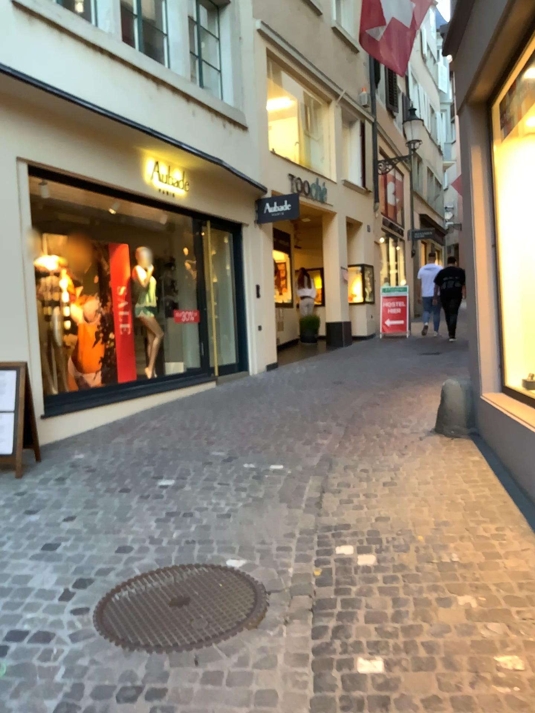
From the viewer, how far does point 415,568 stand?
274cm

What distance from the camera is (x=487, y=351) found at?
4.73 meters

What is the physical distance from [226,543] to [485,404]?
2.29 metres

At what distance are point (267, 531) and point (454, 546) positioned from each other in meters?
0.97

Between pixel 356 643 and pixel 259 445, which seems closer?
pixel 356 643

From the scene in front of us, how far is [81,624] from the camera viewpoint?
2416 millimetres

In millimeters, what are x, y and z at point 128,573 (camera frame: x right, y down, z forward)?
(-650, 1060, 2826)

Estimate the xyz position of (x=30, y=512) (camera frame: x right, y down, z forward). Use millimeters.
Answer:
(-1408, 979, 3588)

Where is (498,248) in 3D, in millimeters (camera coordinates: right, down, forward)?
(1766, -766, 4562)

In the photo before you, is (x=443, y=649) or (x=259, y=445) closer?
(x=443, y=649)

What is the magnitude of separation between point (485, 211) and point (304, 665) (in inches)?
146

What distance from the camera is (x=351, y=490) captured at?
385cm

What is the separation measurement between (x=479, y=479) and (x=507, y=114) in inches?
96.5

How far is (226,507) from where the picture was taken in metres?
3.64

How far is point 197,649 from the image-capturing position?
2230 millimetres

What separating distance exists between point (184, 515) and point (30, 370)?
186cm

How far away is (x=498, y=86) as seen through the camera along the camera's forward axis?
3961 millimetres

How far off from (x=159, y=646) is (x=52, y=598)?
64 centimetres

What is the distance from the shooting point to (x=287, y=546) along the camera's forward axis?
3084 millimetres

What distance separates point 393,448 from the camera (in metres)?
4.71
